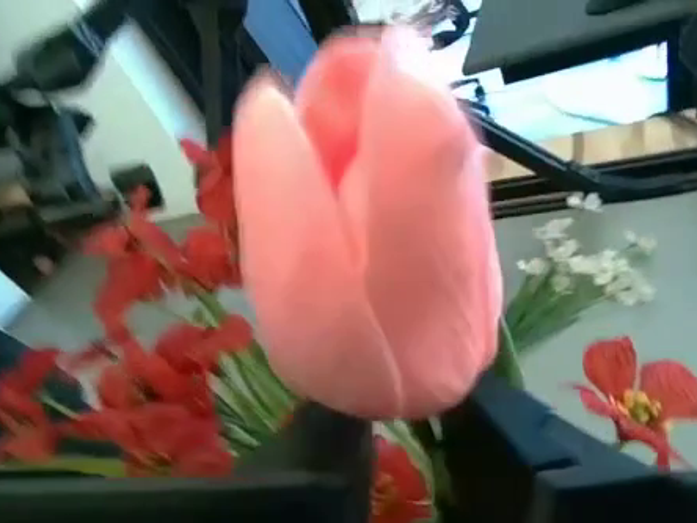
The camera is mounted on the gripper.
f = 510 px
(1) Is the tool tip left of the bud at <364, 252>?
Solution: No
